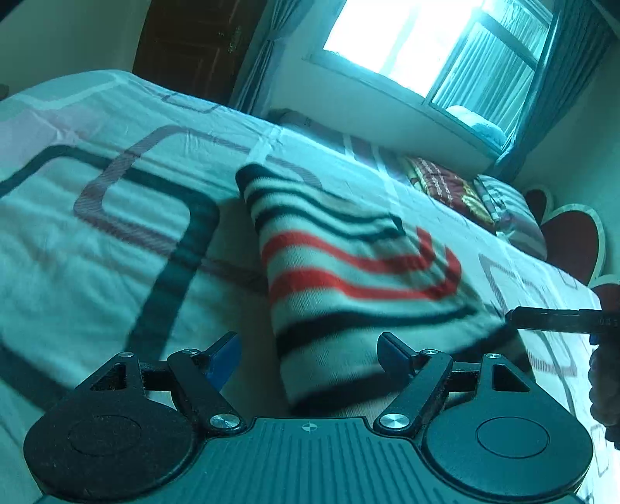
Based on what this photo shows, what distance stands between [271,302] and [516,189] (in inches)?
101.46

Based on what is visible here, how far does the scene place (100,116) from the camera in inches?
12.34

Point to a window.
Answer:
(426,50)

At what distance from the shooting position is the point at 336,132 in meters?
1.718

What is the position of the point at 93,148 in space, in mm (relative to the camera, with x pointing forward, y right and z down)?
(273, -279, -158)

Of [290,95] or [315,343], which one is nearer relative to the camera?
[315,343]

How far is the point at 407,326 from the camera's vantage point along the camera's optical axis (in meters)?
0.209

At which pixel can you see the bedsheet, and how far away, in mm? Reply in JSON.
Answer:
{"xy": [97, 233], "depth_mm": 208}

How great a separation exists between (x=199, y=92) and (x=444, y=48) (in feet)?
5.687

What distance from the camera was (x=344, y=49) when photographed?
1.506 metres

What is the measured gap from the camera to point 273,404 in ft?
0.603

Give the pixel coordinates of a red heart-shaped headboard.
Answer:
(570,240)

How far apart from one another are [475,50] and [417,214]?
3.110m

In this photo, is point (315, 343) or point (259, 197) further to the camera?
point (259, 197)

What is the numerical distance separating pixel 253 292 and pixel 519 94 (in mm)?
3272

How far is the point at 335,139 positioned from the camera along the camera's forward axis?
5.252 feet

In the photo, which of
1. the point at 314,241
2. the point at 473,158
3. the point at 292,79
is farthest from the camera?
the point at 473,158

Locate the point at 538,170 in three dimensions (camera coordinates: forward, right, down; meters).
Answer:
(1.765, 1.915, -0.846)

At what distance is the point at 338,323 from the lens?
7.09 inches

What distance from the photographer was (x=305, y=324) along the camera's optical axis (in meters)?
0.175
